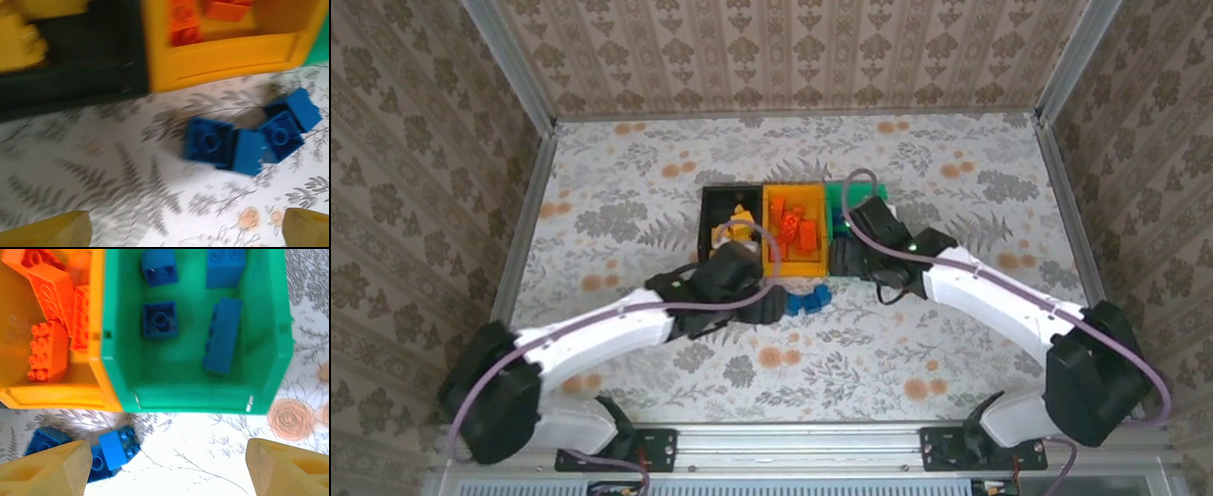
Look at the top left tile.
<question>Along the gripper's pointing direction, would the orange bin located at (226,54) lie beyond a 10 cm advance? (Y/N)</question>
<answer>N</answer>
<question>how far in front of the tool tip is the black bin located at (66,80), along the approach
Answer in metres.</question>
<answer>0.055</answer>
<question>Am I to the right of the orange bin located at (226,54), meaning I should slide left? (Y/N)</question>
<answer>N</answer>
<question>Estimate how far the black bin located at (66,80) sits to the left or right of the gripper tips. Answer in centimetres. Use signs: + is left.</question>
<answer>+6.6</answer>
